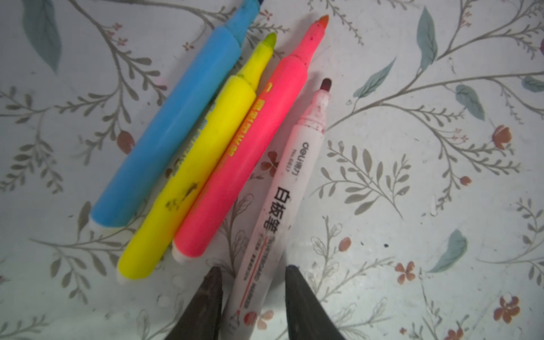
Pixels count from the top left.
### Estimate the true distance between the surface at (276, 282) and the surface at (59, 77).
about 14.1cm

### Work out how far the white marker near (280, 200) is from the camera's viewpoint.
about 8.6cm

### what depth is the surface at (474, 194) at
about 10.6cm

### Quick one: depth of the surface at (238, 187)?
about 8.5cm

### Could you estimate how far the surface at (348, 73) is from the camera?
about 9.8cm

